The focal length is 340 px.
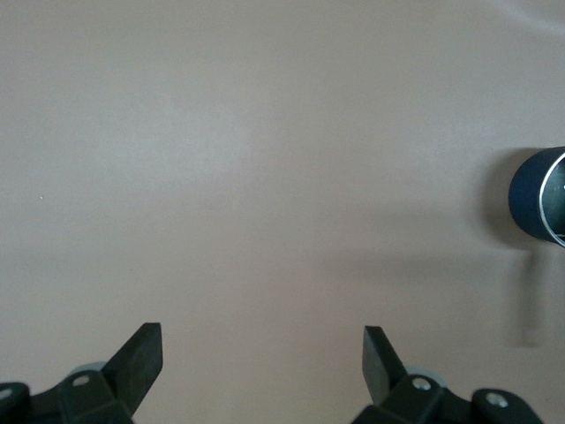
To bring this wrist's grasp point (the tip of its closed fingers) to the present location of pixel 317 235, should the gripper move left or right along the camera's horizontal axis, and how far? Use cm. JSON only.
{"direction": "right", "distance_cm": 6.7}

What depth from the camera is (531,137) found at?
576 mm

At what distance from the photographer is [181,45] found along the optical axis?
57.9 centimetres

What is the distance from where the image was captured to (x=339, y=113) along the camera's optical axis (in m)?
0.583

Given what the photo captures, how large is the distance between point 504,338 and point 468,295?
0.106 m

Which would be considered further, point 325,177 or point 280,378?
point 280,378

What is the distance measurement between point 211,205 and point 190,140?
0.119 m

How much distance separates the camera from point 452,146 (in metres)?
0.582

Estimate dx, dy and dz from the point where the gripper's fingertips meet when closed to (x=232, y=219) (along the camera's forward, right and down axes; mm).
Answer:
(444, -83, -56)

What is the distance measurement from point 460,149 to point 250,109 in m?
0.366

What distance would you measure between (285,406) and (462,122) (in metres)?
0.603

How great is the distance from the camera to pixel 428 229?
23.55 inches

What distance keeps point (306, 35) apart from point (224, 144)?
0.228m

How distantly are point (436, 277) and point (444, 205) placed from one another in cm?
12.9

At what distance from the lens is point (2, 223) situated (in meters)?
0.622

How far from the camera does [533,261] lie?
1.962 feet

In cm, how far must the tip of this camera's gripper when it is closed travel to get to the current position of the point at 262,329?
48.7

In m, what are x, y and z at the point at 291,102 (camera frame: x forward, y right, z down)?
(0.583, 0.011, -0.194)

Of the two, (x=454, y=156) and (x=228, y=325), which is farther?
(x=228, y=325)

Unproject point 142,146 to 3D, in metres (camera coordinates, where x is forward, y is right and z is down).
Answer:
(0.599, -0.251, -0.122)

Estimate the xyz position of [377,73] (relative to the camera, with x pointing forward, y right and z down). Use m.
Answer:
(0.573, 0.155, -0.239)

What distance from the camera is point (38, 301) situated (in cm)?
63.7

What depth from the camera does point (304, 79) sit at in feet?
1.898

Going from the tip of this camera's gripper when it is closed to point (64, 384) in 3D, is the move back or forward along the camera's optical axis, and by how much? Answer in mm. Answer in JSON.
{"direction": "back", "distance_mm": 61}

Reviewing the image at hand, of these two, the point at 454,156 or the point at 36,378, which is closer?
the point at 454,156
